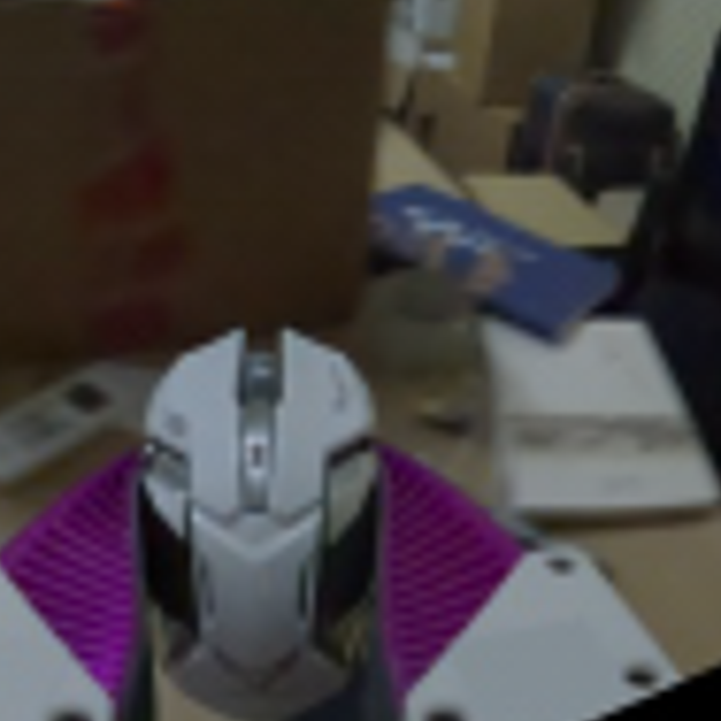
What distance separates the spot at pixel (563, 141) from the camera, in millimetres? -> I'd estimate 1729 mm.
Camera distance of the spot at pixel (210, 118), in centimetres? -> 45.2 cm.
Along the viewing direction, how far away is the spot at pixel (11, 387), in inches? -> It's roughly 19.7 in from the lens.
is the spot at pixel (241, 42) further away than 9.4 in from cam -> yes
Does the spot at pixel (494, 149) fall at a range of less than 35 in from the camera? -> no
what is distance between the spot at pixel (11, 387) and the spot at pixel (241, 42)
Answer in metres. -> Estimated: 0.333 m.
